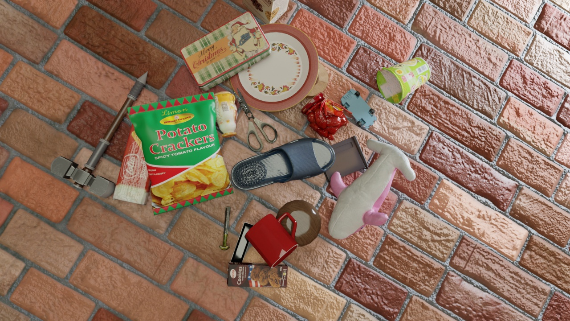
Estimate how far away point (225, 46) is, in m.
0.985
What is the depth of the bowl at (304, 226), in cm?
101.5
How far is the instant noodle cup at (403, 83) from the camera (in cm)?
105.1
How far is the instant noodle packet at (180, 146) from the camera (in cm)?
95.5
